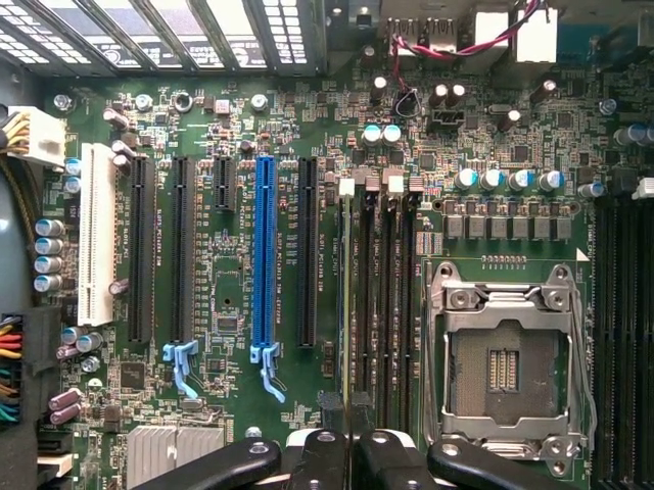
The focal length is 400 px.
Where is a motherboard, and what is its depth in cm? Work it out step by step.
Pixel: (282, 257)
Opposite edges: (39, 275), (635, 275)
Size in pixels = 635 - 39 = 596 px
True size ≈ 28.8 cm
Distance from the camera = focal length * true size / size in pixels = 400 * 28.8 / 596 = 19.3 cm
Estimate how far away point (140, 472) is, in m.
0.190
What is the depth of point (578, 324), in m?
0.191
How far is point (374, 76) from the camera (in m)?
0.199
